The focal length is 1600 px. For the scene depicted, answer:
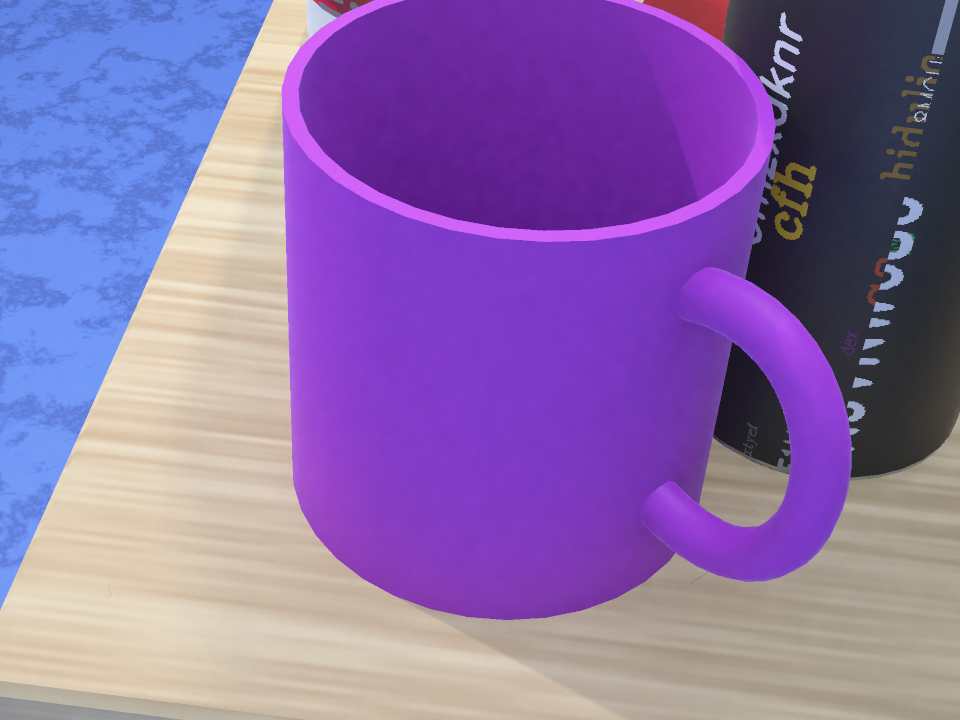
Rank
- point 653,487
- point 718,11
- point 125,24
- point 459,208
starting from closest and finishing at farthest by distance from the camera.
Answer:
point 653,487 → point 459,208 → point 718,11 → point 125,24

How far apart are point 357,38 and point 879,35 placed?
9.8 cm

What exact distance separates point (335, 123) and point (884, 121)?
104 mm

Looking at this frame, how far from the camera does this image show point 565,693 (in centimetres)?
29.8

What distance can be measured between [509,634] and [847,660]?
0.065 m

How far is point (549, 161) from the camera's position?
342 mm

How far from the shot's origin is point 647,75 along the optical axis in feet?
1.048

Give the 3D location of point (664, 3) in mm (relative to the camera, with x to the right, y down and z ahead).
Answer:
(55, -107, 479)

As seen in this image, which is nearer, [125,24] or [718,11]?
[718,11]

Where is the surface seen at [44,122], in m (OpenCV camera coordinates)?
(-0.567, -0.309, 2.081)

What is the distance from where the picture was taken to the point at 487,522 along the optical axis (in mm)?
294

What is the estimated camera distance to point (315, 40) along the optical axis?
0.973 ft

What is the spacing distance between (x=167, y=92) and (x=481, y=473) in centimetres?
195.2

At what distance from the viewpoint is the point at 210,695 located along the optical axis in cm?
29.3

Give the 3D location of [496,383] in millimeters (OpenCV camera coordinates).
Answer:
(3, 4, 272)

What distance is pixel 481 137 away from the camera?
1.111 ft

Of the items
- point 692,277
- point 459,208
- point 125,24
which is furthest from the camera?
point 125,24

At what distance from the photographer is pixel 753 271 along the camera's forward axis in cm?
31.7

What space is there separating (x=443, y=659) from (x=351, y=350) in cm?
6.4

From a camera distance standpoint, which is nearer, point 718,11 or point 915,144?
point 915,144

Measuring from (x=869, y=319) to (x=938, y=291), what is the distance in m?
0.014

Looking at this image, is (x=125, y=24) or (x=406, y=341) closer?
(x=406, y=341)

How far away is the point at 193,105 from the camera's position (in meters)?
2.132
